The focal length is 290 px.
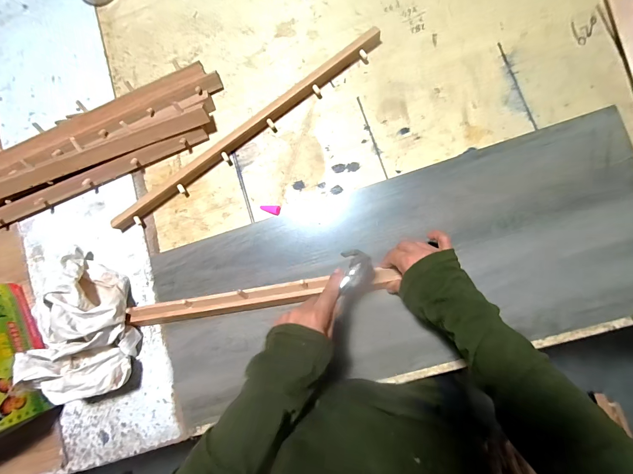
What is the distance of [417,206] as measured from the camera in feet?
1.496

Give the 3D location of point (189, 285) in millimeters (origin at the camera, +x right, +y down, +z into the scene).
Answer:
(-214, 82, 495)

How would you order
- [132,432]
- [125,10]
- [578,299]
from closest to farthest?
1. [578,299]
2. [132,432]
3. [125,10]

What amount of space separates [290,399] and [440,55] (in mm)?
551

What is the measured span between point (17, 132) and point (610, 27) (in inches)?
41.22

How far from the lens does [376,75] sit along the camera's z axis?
49.5 centimetres

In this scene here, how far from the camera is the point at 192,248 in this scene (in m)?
0.512

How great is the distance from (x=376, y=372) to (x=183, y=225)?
40.4 centimetres

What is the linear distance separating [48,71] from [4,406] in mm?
600

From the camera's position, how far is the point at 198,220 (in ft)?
1.683

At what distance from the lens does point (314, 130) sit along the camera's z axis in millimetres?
501

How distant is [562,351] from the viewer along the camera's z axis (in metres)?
1.163

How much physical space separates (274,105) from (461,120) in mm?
303

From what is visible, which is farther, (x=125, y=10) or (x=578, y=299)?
(x=125, y=10)

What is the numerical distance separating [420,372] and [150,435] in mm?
452

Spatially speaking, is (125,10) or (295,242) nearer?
(295,242)

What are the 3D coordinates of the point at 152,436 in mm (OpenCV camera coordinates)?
(-271, 331, 484)

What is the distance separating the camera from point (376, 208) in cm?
47.1

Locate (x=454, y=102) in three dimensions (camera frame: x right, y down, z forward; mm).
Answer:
(220, -215, 469)

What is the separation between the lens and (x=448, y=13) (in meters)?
0.482

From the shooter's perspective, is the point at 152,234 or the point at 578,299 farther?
the point at 152,234

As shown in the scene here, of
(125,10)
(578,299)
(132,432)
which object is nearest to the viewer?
(578,299)

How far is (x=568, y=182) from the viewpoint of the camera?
0.427 metres
